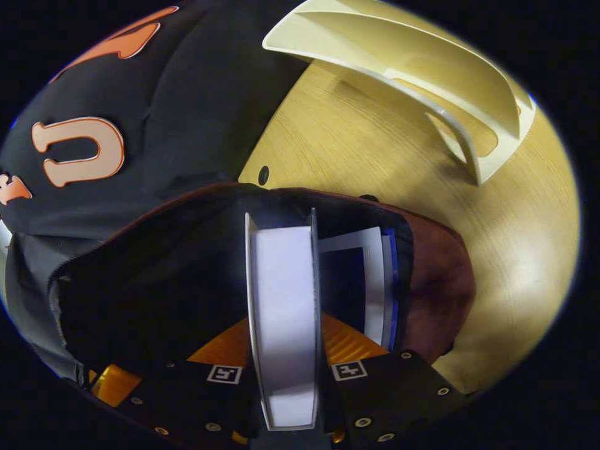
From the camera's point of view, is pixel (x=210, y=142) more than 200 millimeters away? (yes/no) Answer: yes
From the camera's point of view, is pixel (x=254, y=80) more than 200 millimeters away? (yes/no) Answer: yes
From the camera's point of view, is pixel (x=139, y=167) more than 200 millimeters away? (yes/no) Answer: yes
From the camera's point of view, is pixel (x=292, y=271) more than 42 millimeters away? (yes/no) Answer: yes
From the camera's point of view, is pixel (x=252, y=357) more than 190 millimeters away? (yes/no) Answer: no
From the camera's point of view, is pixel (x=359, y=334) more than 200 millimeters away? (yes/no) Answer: no
